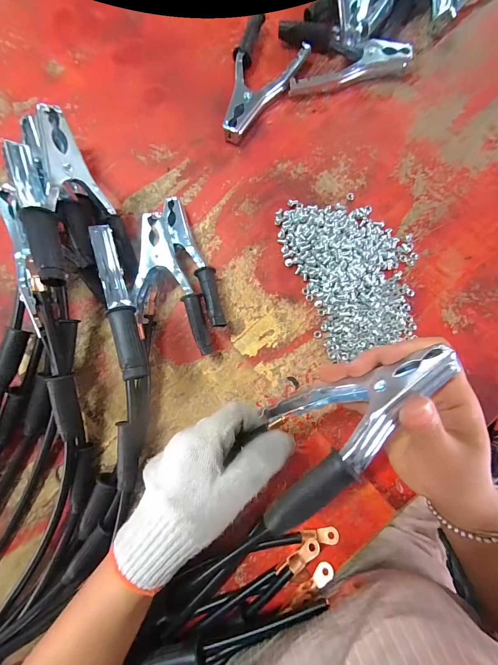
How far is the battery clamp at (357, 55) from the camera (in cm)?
33.3
